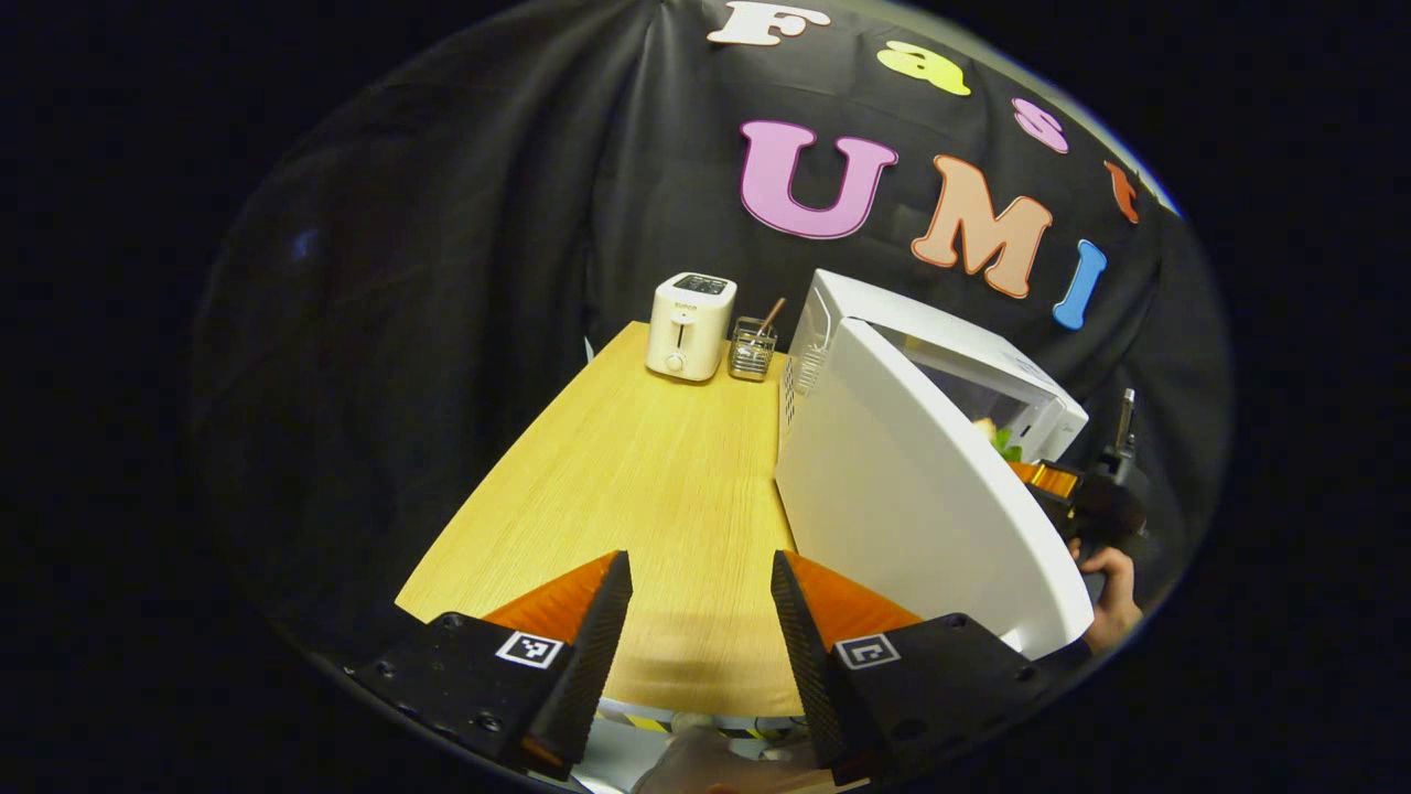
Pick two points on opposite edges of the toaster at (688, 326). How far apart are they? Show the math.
Actual span ≈ 12.7 cm
Endpoints: (651, 318), (725, 334)
Apparent span = √((725 - 651)² + (334 - 318)²) = 76 px
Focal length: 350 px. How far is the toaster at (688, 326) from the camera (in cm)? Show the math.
Distance from the camera = focal length · actual span / apparent span = 350 · 12.7 / 76 = 58.5 cm
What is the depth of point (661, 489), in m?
0.396
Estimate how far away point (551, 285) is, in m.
0.685
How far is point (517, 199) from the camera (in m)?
0.462
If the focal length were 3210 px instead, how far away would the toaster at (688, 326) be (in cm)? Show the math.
Distance from the camera = focal length · actual span / apparent span = 3210 · 12.7 / 76 = 536.4 cm
